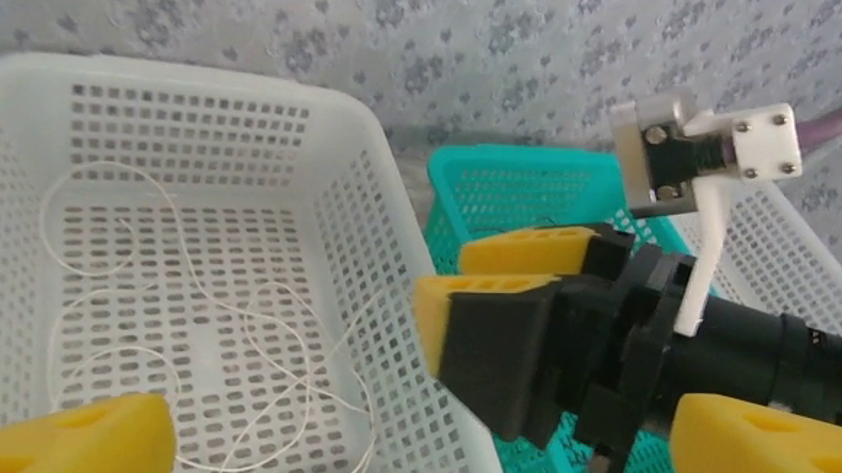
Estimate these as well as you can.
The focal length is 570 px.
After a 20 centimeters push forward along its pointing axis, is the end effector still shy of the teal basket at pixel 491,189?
yes

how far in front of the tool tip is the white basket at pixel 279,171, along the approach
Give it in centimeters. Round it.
38

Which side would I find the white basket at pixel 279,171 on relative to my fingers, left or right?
left

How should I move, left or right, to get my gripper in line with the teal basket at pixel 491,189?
right

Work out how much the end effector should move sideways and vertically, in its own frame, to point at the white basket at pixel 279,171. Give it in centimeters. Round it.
left by 12, down by 10

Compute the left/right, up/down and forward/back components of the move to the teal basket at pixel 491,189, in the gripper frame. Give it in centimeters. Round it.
right by 7, down by 14, forward by 42

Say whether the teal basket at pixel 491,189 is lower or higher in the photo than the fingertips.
higher

